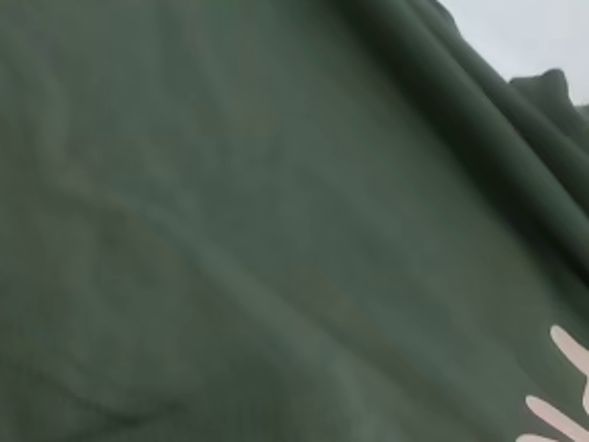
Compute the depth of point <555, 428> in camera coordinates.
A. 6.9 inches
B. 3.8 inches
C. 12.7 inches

C. 12.7 inches

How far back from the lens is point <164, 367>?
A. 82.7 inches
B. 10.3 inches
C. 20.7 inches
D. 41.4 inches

B. 10.3 inches

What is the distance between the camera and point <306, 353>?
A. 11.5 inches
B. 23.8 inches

A. 11.5 inches

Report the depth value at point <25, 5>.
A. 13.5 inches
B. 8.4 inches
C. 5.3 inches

A. 13.5 inches

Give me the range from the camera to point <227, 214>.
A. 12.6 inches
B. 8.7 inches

A. 12.6 inches

